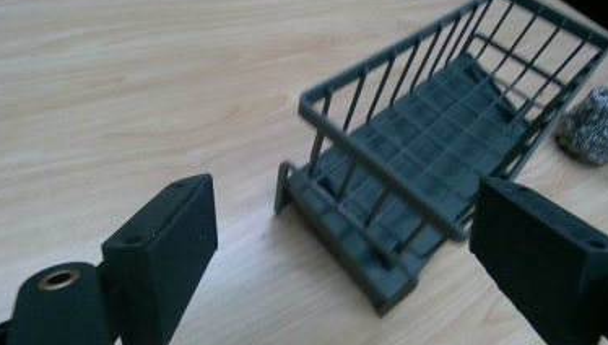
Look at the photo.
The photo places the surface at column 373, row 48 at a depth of 38 centimetres.
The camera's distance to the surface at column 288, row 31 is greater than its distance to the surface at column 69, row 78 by 9 centimetres.
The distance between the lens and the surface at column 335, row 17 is 40 centimetres.
